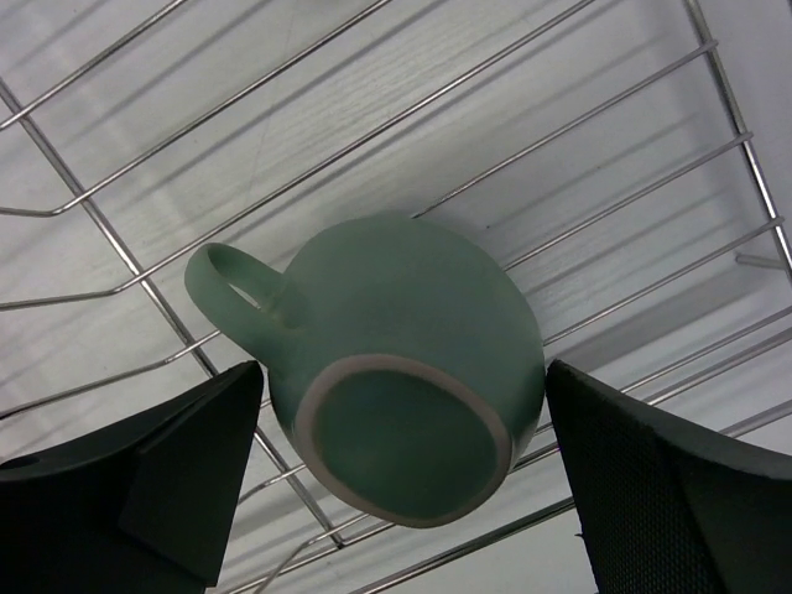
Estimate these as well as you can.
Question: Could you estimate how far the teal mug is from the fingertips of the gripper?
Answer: Approximately 1.7 in.

